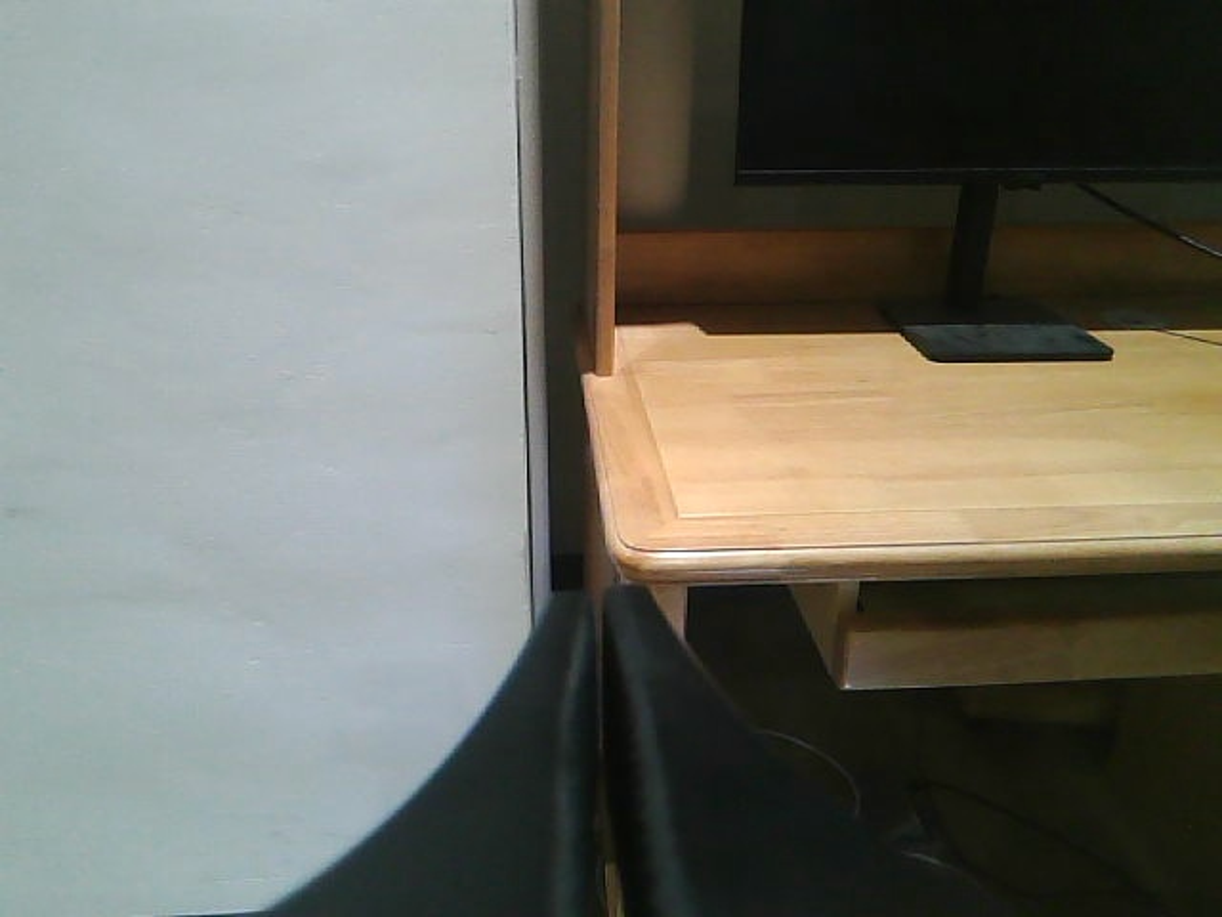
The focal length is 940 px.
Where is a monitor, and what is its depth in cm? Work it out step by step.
Position in the image: (986, 96)
Edges: (737, 180), (1171, 180)
Size in pixels = 1171 - 737 = 434 px
Actual size ≈ 41.4 cm
Distance = focal length * actual size / size in pixels = 940 * 41.4 / 434 = 89.7 cm
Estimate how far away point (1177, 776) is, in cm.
125.5
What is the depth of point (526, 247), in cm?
78.0
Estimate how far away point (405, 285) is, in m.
0.78
